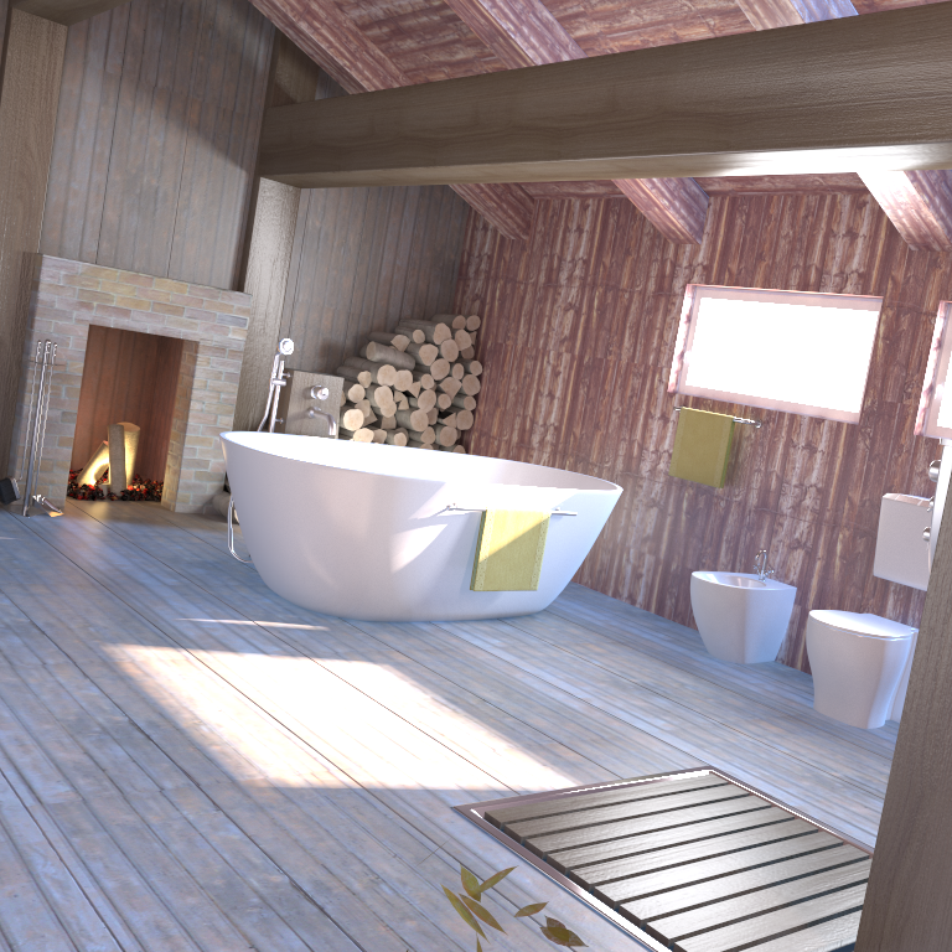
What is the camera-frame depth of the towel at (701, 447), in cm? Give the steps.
Opposite edges: (708, 411), (696, 482)
Actual size across the line of sight ≈ 36.4 cm
Size in the image = √((708 − 696)² + (482 − 411)²) = 72 px
Focal length ≈ 1100 px
Depth = focal length × actual size / size in the image = 1100 × 36.4 / 72 = 556.1 cm
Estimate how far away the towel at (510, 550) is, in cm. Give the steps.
Opposite edges: (510, 510), (510, 591)
Actual size across the line of sight ≈ 34.5 cm
Size in the image = 591 − 510 = 81 px
Depth = focal length × actual size / size in the image = 1100 × 34.5 / 81 = 468.5 cm
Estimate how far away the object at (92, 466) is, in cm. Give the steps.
Opposite edges: (108, 444), (78, 485)
Actual size across the line of sight ≈ 30.4 cm
Size in the image = √((108 − 78)² + (485 − 444)²) = 51 px
Depth = focal length × actual size / size in the image = 1100 × 30.4 / 51 = 655.7 cm
